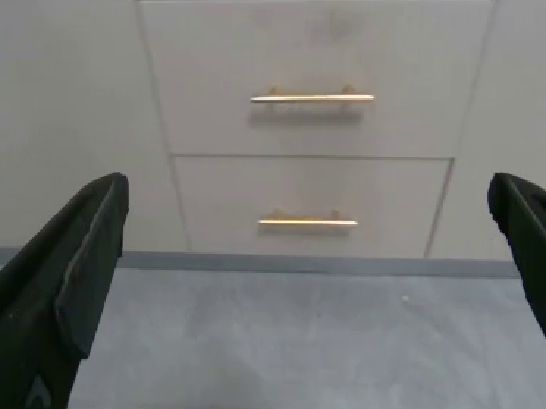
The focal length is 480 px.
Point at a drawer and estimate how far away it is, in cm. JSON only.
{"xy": [394, 49], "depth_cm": 54.4}
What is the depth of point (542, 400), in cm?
70.0
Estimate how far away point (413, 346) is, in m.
0.770
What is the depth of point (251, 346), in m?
0.780
